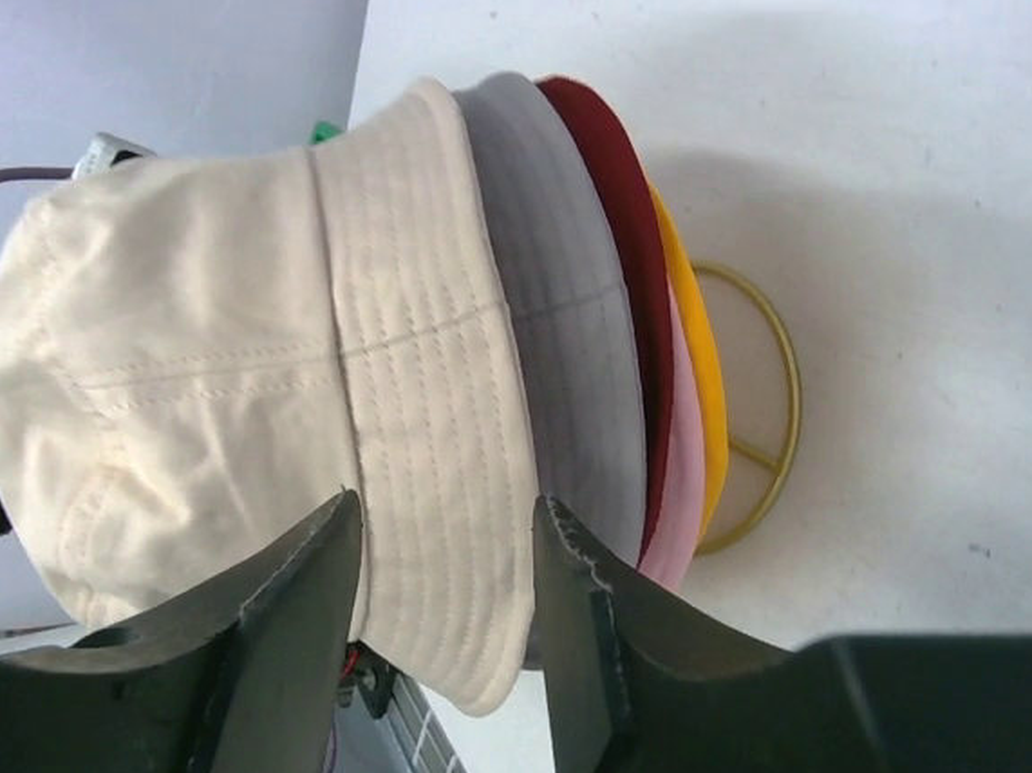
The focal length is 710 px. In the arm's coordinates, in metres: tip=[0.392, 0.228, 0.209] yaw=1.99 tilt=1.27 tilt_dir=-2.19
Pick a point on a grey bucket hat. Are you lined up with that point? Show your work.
Grey bucket hat: at (557, 257)
Going straight down, the gripper lands at: (922, 501)
Error right in the picture ≈ -0.024 m
Error up in the picture ≈ 0.069 m
Picture right, in the arm's axes = (cos(yaw), sin(yaw)) = (cos(1.99), sin(1.99)) = (-0.407, 0.913)
Picture up, in the arm's axes = (-sin(yaw), cos(yaw)) = (-0.913, -0.407)
Move = error right * picture right + error up * picture up = -0.024 * (-0.407, 0.913) + 0.069 * (-0.913, -0.407) = (-0.053, -0.050) m
Goal = tip + move = (0.392, 0.228) + (-0.053, -0.050) = (0.339, 0.178) m
Distance to move = sqrt((-0.053)^2 + (-0.050)^2) = 0.073 m
Lined up (within 0.02 m)? 0.073 >= 0.02, so no
